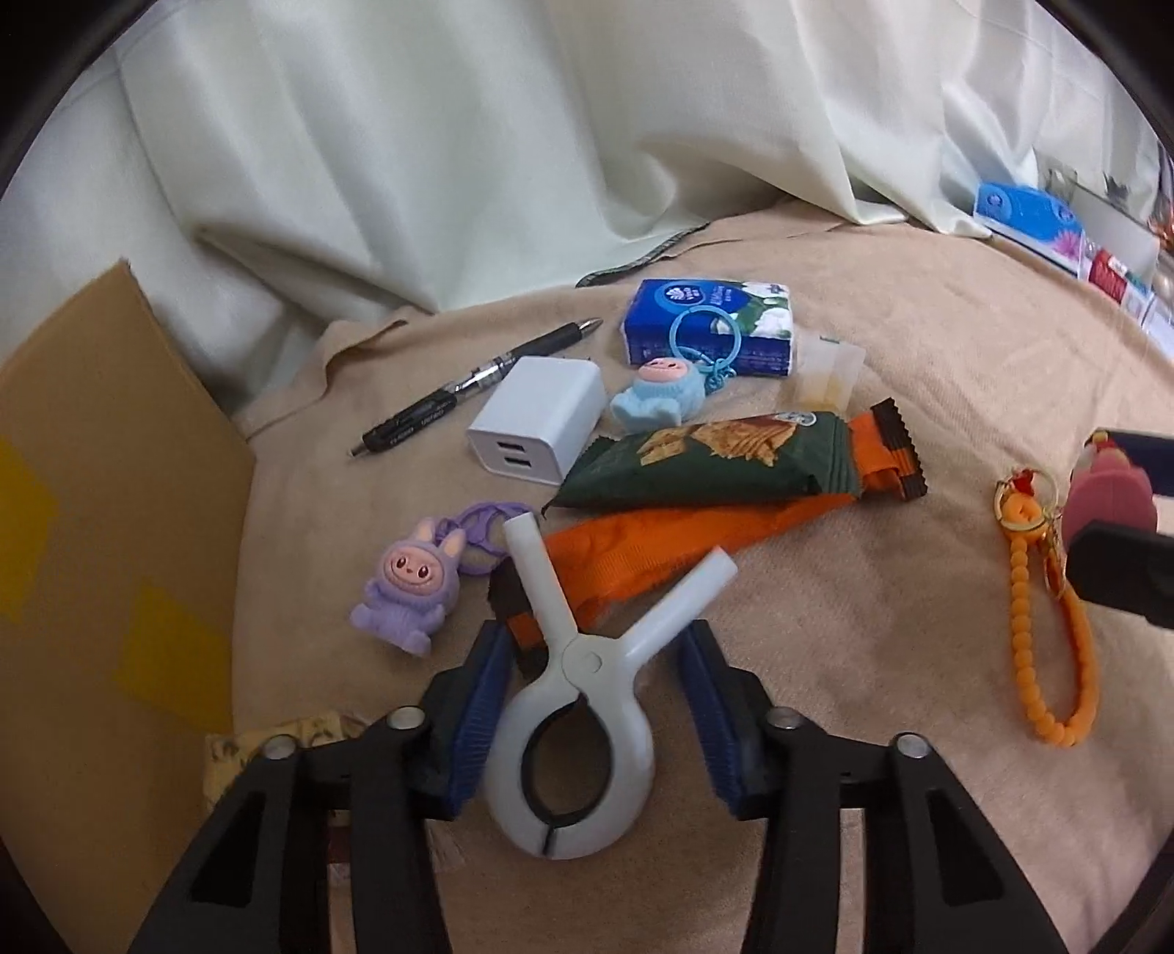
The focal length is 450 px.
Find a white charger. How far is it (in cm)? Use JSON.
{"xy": [536, 422], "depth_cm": 13.9}
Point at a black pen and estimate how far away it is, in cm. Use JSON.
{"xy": [430, 409], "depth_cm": 18.4}
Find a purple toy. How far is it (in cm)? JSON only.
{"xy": [405, 604], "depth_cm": 11.7}
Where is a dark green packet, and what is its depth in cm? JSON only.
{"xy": [772, 459], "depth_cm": 11.1}
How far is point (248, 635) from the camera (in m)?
0.140
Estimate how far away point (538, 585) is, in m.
0.108
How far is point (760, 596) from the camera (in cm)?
11.5
